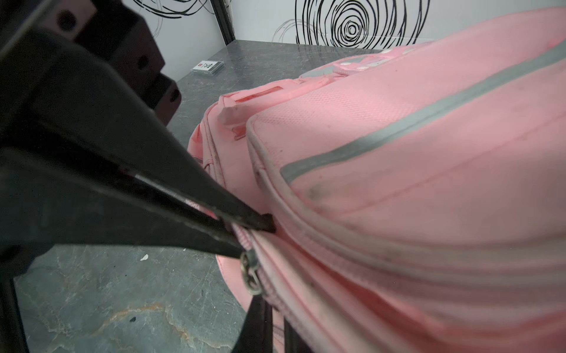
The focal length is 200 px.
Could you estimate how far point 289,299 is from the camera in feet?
0.215

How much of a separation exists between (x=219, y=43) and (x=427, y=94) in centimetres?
77.0

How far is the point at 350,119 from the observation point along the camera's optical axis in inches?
4.54

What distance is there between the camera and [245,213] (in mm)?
76

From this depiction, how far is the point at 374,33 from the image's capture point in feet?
1.536

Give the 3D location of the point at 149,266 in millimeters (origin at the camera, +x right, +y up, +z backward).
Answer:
(-161, -109, -252)

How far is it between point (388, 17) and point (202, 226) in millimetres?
572

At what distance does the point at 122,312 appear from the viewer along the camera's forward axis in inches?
8.88

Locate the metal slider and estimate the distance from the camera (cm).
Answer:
(251, 275), 7.4 cm

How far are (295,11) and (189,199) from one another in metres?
0.652

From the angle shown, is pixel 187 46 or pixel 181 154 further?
pixel 187 46

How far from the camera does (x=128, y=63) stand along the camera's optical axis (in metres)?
0.081

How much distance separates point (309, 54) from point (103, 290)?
1.889 feet

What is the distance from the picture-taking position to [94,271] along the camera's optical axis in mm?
264

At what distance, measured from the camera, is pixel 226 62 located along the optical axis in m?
0.574

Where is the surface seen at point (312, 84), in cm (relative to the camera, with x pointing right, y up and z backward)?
(3.0, 6.9, -16.1)

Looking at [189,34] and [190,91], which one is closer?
[190,91]

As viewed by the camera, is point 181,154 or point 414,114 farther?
point 414,114
